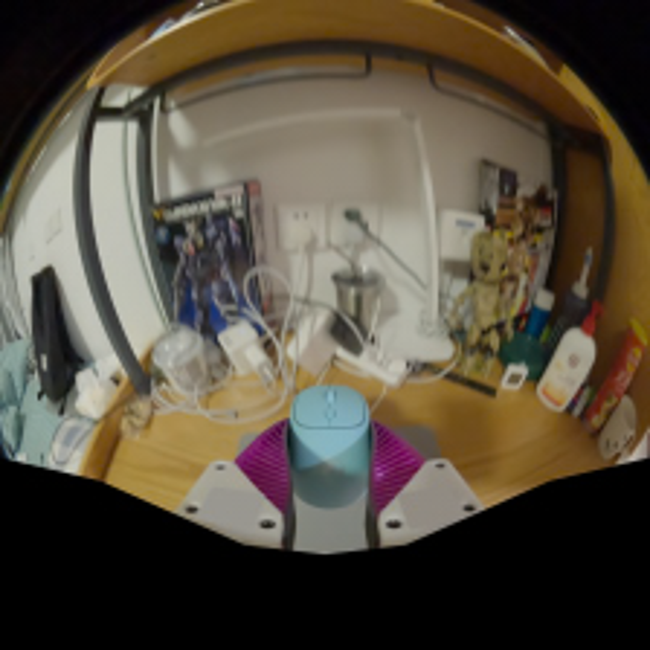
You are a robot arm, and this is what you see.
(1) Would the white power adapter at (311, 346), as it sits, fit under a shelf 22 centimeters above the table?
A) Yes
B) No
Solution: A) Yes
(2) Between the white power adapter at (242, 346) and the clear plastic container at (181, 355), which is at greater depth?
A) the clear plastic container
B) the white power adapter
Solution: B) the white power adapter
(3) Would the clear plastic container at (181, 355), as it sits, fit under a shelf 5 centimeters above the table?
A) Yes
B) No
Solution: B) No
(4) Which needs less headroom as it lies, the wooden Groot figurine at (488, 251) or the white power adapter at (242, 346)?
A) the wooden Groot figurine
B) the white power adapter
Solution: B) the white power adapter
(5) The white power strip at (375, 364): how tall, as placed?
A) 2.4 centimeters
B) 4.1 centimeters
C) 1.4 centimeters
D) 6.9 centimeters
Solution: B) 4.1 centimeters
